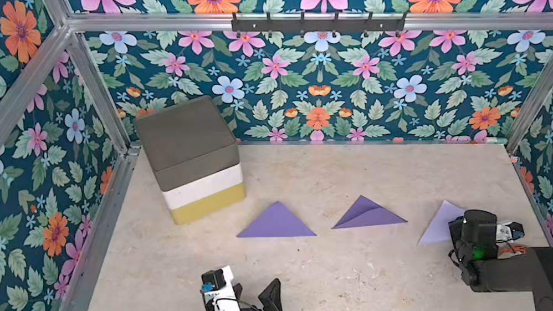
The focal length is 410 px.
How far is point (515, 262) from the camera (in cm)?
64.2
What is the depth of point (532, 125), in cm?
117.3
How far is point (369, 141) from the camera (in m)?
1.25
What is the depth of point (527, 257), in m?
0.56
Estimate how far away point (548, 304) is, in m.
0.52
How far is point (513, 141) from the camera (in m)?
1.23
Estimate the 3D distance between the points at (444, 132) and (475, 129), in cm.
8.9
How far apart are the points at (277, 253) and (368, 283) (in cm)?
22.9
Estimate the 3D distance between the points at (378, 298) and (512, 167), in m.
0.60
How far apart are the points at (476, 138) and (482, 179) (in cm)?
18.5
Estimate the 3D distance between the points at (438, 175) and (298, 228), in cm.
43.7
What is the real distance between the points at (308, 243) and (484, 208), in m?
0.49
